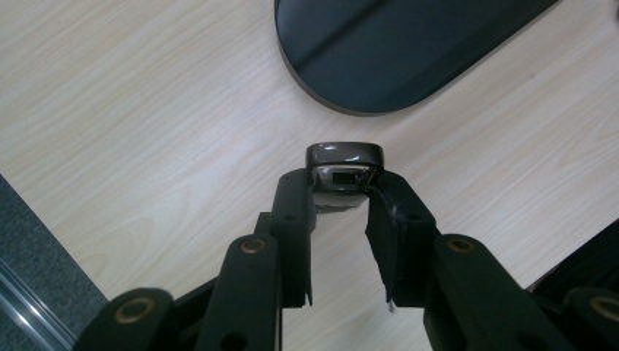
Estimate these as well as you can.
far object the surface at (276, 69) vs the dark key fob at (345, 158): surface at (276, 69)
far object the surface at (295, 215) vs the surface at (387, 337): surface at (387, 337)
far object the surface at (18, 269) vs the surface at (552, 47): surface at (18, 269)
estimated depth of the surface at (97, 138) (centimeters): 25.8
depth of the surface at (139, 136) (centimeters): 26.0
